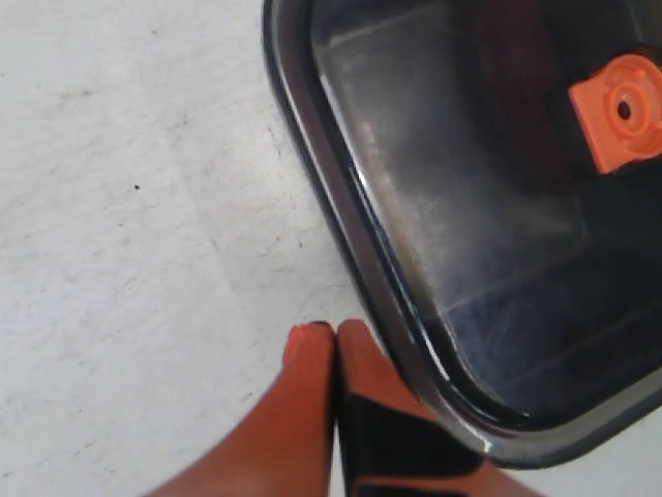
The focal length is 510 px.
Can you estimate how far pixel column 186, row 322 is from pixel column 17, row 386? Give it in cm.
Approx. 5.6cm.
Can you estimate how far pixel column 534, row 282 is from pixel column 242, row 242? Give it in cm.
Approx. 11.8cm.
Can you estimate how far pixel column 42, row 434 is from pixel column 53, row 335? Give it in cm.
Approx. 3.3cm.
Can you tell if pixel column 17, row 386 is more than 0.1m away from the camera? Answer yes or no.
Yes.
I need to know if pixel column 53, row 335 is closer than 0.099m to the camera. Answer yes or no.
No.
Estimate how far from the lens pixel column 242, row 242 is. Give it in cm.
Approx. 18.7cm.
